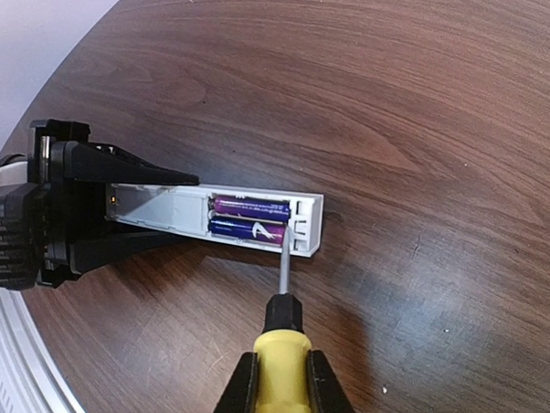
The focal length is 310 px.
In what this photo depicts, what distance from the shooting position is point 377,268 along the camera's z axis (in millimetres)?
155

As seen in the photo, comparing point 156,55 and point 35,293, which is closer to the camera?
point 35,293

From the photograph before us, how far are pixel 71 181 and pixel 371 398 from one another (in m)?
0.199

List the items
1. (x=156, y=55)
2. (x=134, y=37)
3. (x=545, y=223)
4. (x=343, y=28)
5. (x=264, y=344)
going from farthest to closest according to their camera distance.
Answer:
(x=134, y=37)
(x=156, y=55)
(x=343, y=28)
(x=545, y=223)
(x=264, y=344)

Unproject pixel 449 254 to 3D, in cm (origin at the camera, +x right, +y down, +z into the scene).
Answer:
(9.1, 2.6, 14.4)

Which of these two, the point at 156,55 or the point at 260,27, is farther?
the point at 156,55

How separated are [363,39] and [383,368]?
232 mm

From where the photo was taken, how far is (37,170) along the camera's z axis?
14.0 centimetres

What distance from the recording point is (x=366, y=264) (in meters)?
0.157

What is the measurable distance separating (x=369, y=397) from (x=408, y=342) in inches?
1.35

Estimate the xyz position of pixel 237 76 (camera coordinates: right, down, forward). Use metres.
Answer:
(-0.032, -0.110, 0.245)

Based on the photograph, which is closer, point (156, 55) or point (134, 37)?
point (156, 55)

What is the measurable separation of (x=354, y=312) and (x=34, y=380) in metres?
0.295

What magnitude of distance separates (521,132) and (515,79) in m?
0.049

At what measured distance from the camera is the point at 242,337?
0.163 m

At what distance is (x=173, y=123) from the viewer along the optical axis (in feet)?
0.815

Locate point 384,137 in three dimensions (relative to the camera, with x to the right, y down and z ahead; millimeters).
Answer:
(68, -43, 182)

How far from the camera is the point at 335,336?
0.148 metres

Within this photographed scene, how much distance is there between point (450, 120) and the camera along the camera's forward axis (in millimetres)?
171

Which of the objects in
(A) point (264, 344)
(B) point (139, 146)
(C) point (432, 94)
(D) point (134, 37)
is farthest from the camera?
(D) point (134, 37)

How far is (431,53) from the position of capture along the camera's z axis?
194mm

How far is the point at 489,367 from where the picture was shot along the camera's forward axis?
0.378 feet

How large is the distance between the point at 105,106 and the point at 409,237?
1.082 ft
